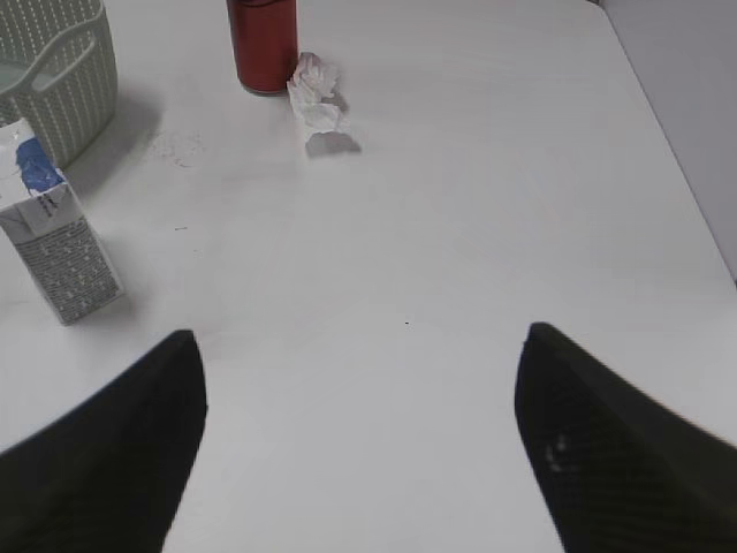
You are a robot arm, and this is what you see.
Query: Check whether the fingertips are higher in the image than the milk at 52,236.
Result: No.
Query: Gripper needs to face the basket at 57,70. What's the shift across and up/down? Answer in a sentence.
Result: It needs 0.199 m left and 0.028 m up.
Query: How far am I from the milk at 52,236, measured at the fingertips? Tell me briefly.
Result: Roughly 0.245 m.
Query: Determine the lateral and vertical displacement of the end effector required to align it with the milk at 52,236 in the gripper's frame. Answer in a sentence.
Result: Move 0.160 m left and 0.041 m down.
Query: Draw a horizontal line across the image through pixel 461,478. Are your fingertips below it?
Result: No.
